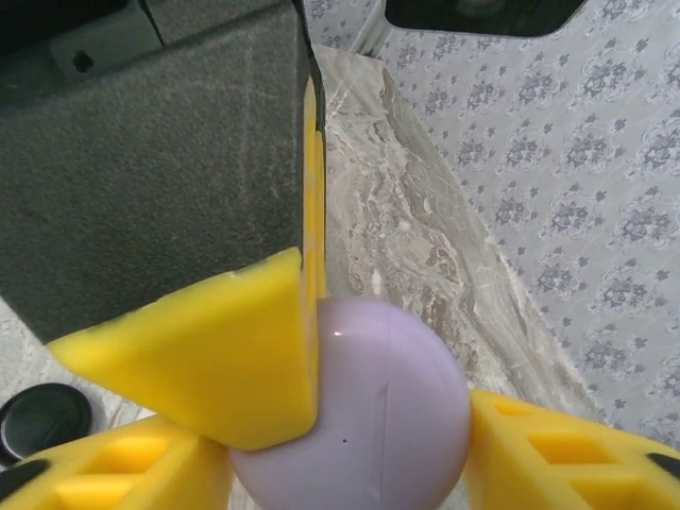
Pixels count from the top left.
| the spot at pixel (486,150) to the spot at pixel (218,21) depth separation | 59.0 centimeters |
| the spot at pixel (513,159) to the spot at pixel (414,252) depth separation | 9.4 centimeters |
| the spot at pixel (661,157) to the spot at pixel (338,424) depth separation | 39.4 centimeters |
